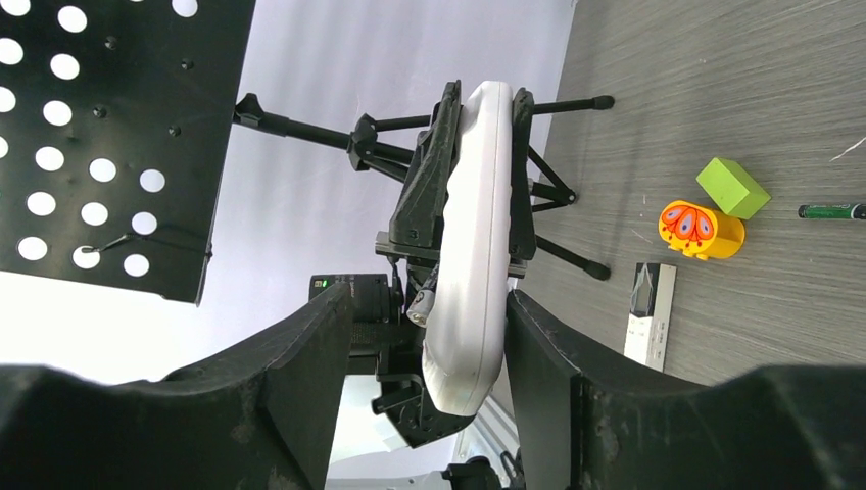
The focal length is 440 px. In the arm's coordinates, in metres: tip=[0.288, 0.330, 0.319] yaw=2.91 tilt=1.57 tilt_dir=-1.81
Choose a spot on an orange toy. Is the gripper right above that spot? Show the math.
Orange toy: pixel (700, 230)
Where the gripper would land: right of the image
Offset right in the image ≈ -0.064 m
Offset up in the image ≈ 0.164 m
Image right, in the arm's axes = (cos(yaw), sin(yaw)) = (cos(2.91), sin(2.91)) = (-0.973, 0.230)
Image up, in the arm's axes = (-sin(yaw), cos(yaw)) = (-0.230, -0.973)
Move = offset right × image right + offset up × image up = -0.064 × (-0.973, 0.230) + 0.164 × (-0.230, -0.973) = (0.025, -0.174) m
Target = tip + move = (0.288, 0.330) + (0.025, -0.174) = (0.313, 0.156) m
Distance to move = √(0.025² + (-0.174)²) = 0.176 m
Lined up (within 0.02 m)? 0.176 ≥ 0.02, so no
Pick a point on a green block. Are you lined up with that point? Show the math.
Green block: pixel (732, 187)
Where the gripper would land: right of the image
Offset right in the image ≈ -0.027 m
Offset up in the image ≈ 0.181 m
Image right, in the arm's axes = (cos(yaw), sin(yaw)) = (cos(2.91), sin(2.91)) = (-0.973, 0.230)
Image up, in the arm's axes = (-sin(yaw), cos(yaw)) = (-0.230, -0.973)
Move = offset right × image right + offset up × image up = -0.027 × (-0.973, 0.230) + 0.181 × (-0.230, -0.973) = (-0.015, -0.182) m
Target = tip + move = (0.288, 0.330) + (-0.015, -0.182) = (0.273, 0.148) m
Distance to move = √((-0.015)² + (-0.182)²) = 0.183 m
Lined up (within 0.02 m)? 0.183 ≥ 0.02, so no
